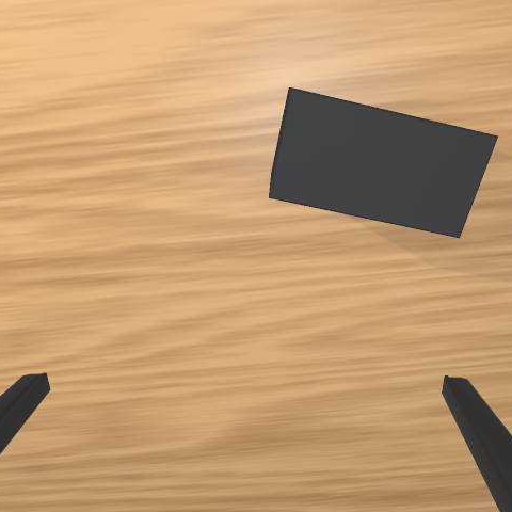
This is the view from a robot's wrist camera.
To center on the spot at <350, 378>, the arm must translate right.
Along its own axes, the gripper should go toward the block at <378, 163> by 48 mm to the right and 33 mm up.
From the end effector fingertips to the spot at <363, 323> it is 197 mm.
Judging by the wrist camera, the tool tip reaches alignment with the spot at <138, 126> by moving up.
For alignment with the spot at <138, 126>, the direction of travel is left.
